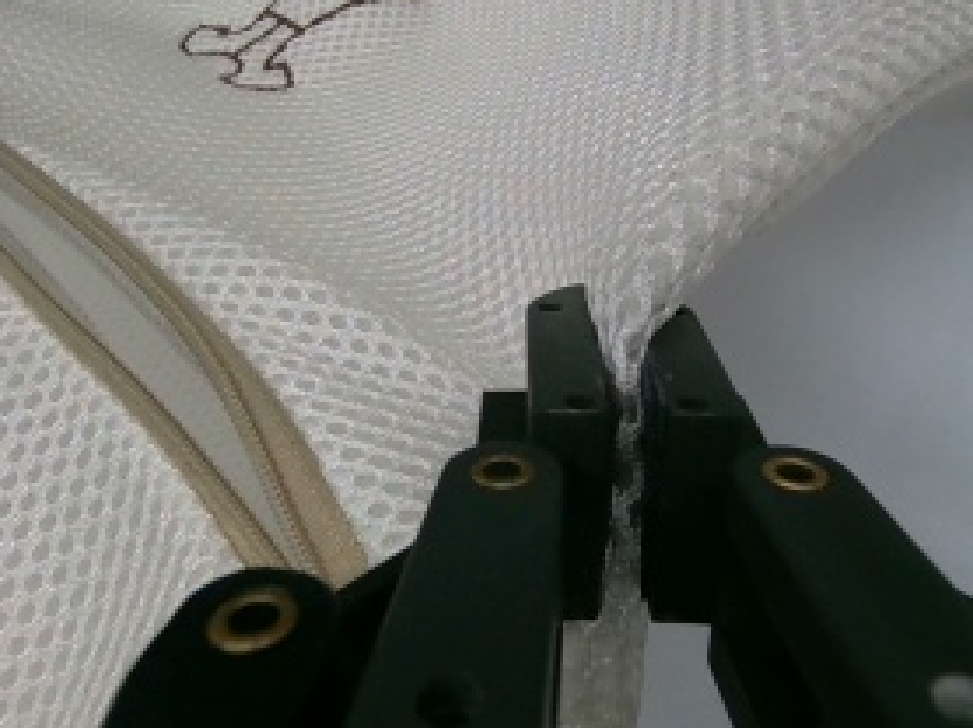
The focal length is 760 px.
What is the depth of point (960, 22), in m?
0.12
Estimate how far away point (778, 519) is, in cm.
6.3
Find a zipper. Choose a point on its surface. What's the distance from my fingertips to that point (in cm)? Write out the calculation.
Where the fingertips would meet: at (597, 369), depth ≈ 11.2 cm
Zipper: at (113, 306), depth ≈ 15.7 cm
Ahead = object depth − fingertip depth = 15.7 − 11.2 = 4.5 cm
Right of the fingertips ≈ -9.7 cm
Down from the fingertips ≈ -1.0 cm
Distance = √(ahead² + right² + down²) = √(4.5² + (-9.7)² + (-1.0)²) = 10.7 cm
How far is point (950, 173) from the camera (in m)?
0.21
